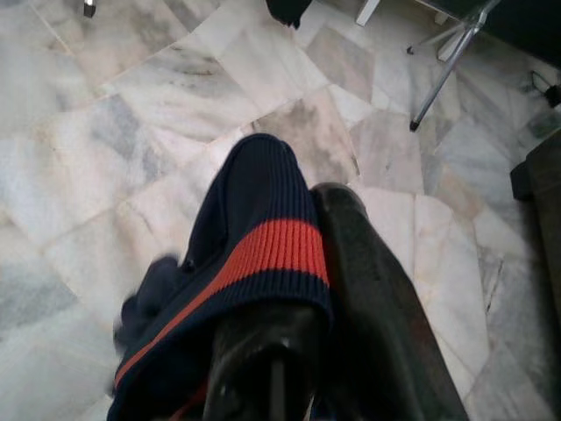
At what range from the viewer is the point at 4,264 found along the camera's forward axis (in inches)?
28.70

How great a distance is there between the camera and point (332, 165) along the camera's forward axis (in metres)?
1.10

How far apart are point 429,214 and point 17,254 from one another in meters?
1.12

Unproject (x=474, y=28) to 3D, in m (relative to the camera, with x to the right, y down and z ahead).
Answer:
(0.596, -0.554, 1.088)

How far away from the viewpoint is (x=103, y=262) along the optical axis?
78.9cm

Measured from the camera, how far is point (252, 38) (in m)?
1.19

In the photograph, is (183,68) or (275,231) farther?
(183,68)

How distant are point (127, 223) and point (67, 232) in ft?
0.41

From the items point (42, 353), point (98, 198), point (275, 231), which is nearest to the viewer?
point (275, 231)

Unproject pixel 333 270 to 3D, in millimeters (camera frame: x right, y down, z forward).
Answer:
(9, 11, 62)

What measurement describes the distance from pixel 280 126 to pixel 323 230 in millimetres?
1046

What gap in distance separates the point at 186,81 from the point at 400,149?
0.73 m

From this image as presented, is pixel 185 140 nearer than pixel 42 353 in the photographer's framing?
No

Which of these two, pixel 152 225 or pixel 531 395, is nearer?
pixel 152 225

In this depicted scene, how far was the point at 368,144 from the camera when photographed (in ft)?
3.87

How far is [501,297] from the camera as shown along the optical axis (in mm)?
1126

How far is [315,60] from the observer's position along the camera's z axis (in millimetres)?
1247

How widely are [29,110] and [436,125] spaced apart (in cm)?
129.5

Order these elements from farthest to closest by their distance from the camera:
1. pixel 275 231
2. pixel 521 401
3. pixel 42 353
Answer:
pixel 521 401
pixel 42 353
pixel 275 231

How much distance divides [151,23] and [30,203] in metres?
0.64

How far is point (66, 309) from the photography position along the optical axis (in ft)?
2.41

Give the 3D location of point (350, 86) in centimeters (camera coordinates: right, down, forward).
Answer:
(24.5, -43.1, 125.6)

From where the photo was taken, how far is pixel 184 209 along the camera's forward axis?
89.2cm
